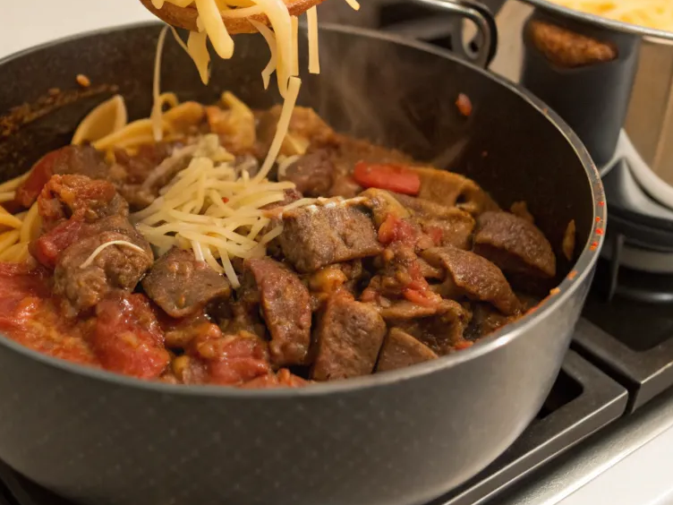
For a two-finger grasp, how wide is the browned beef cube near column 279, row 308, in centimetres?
1.9
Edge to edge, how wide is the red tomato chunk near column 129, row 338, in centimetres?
2.5
